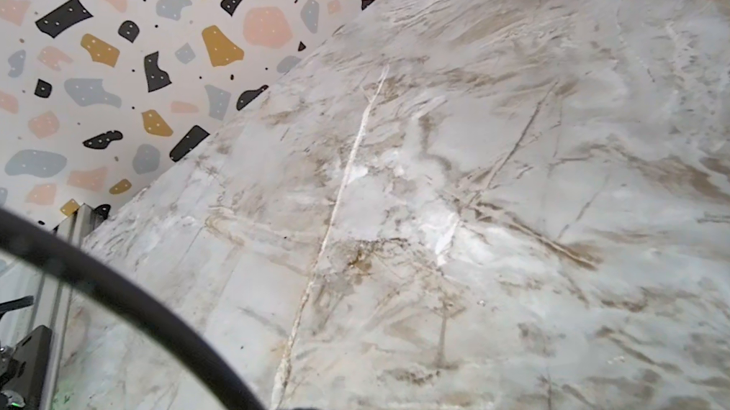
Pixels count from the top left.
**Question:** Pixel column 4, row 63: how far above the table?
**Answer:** 0.165 metres

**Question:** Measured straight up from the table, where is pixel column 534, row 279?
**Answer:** 0.000 metres

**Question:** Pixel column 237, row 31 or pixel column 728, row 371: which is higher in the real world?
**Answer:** Pixel column 237, row 31

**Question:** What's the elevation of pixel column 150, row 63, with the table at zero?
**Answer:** 0.078 metres

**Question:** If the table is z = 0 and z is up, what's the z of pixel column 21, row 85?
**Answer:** 0.140 metres

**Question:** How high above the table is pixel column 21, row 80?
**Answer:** 0.144 metres

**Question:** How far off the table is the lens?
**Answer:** 0.196 metres

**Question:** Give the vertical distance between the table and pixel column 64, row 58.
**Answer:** 0.135 metres

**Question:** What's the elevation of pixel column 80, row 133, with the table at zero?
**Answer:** 0.065 metres

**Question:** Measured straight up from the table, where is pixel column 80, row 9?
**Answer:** 0.162 metres

